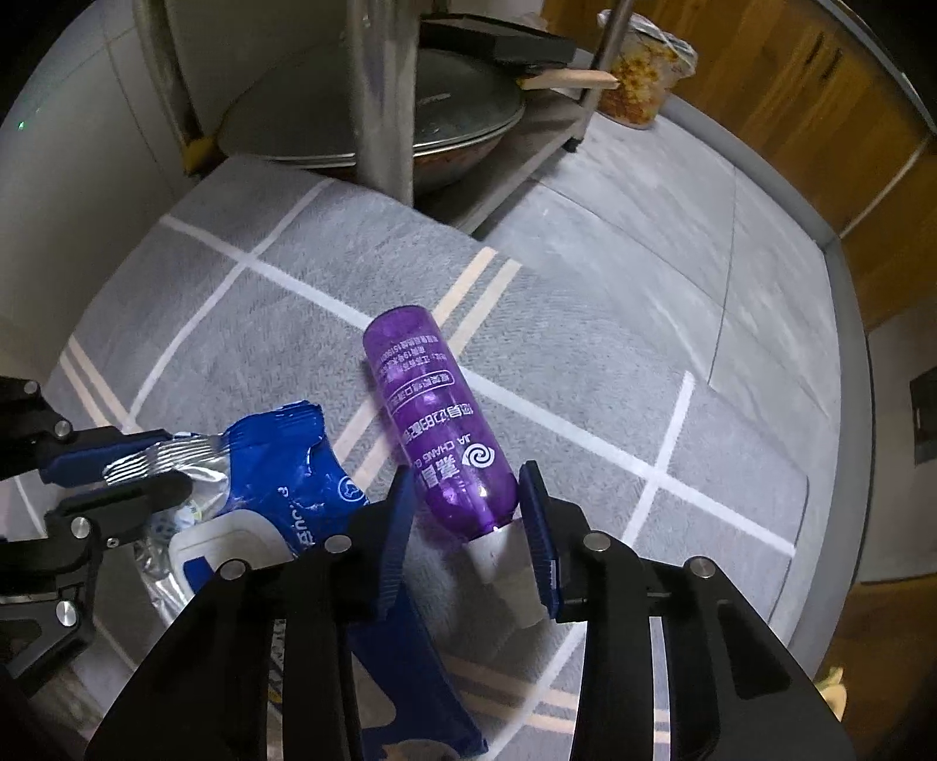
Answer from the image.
**how wide is the purple spray bottle, more than 7 centimetres? (Y/N)**
N

**How far from the camera would you say the purple spray bottle is in cm? Roughly is fine.**
about 11 centimetres

